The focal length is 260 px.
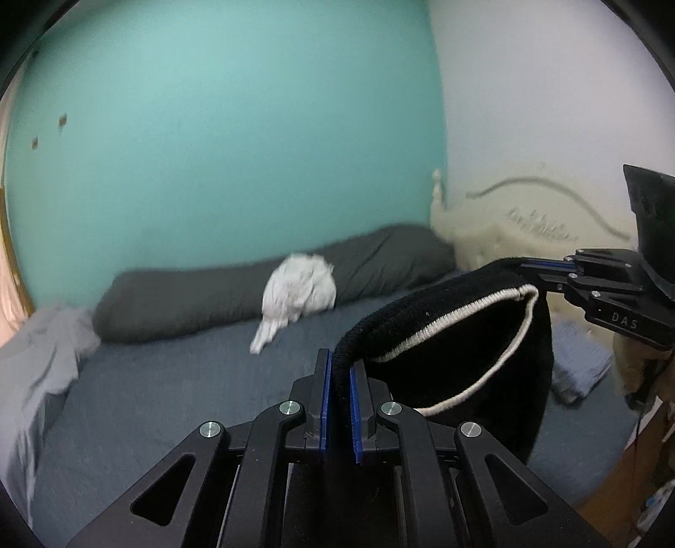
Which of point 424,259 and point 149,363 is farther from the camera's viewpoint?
point 424,259

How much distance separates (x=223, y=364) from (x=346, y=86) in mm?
1395

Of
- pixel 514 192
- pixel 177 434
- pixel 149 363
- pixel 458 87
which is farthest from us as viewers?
pixel 458 87

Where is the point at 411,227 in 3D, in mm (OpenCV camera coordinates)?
(393, -313, 1307)

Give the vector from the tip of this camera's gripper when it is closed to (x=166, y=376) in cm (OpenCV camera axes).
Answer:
(-57.6, 26.9, 57.0)

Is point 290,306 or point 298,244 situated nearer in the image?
point 290,306

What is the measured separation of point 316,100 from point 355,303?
1.018 meters

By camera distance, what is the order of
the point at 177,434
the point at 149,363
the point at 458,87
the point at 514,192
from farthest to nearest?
the point at 458,87 → the point at 514,192 → the point at 149,363 → the point at 177,434

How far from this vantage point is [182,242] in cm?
107.7

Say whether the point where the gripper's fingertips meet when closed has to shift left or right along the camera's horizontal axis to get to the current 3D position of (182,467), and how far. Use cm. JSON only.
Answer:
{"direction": "left", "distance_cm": 4.0}

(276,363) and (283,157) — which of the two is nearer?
(276,363)

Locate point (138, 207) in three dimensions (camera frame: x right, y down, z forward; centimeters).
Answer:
(-95.4, -38.2, 93.2)

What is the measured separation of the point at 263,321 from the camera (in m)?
0.999

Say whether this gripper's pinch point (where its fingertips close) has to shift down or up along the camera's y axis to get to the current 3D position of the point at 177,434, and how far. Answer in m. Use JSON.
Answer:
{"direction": "down", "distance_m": 0.352}

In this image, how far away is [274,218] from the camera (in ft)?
3.945

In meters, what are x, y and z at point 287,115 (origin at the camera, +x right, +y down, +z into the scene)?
(-0.238, -0.824, 1.033)

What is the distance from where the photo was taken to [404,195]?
138.3cm

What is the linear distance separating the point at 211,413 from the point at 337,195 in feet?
3.654

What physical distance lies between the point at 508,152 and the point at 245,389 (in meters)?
1.463

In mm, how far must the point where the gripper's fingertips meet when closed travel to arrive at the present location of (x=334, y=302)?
968

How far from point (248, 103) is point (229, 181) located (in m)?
0.402

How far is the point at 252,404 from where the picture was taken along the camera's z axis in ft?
2.063

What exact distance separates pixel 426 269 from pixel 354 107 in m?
0.920

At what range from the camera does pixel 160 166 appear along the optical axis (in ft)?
2.980

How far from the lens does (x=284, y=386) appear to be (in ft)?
2.307

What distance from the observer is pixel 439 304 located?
0.113 m

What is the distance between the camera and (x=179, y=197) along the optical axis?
1.002 m
